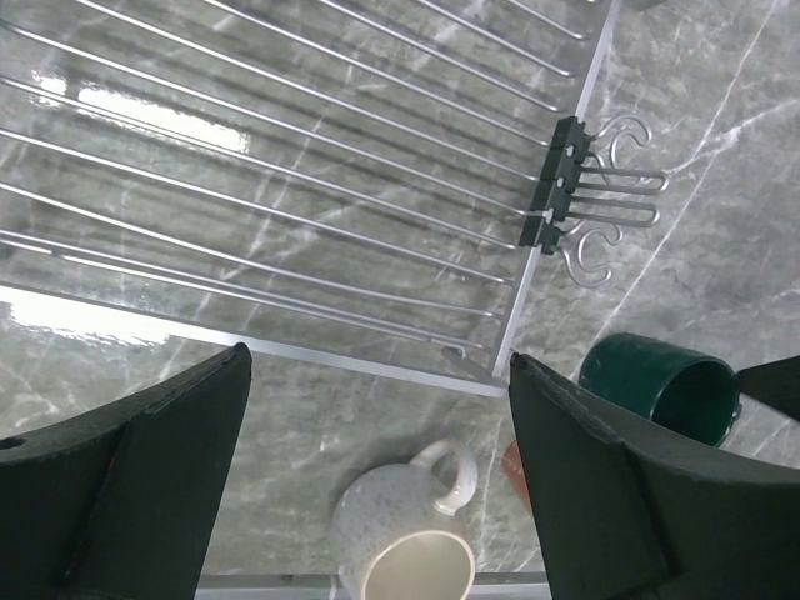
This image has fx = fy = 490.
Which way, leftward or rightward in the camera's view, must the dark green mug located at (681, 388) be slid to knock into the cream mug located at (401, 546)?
leftward
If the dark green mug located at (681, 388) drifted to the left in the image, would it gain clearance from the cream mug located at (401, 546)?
no
